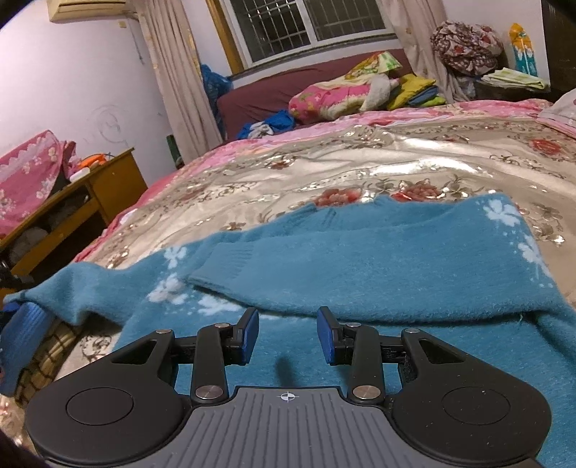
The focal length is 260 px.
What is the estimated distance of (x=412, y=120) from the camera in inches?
27.91

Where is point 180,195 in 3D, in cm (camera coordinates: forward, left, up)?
(75.9, 32.8, 15.9)

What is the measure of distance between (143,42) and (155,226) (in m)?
2.48

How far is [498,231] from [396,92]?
4.977 feet

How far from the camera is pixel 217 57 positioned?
74.06 inches

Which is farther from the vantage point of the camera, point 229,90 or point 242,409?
point 229,90

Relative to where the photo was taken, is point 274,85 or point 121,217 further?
point 274,85

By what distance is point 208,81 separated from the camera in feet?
6.36

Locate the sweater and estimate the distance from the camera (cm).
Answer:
[359, 251], 26.7 cm

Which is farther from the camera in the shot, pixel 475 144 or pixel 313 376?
pixel 475 144

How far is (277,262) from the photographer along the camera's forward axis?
0.965ft

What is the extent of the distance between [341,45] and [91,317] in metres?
2.24

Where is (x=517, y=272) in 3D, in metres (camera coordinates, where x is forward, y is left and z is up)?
(0.155, -0.181, -0.020)

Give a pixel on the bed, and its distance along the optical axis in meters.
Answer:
(359, 161), 0.499 meters

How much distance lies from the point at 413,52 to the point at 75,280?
2.13m

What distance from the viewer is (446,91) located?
133.6cm

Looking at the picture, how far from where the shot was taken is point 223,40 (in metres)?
1.79

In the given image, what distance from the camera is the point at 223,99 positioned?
2.02 meters

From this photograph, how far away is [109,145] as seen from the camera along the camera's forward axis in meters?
1.61
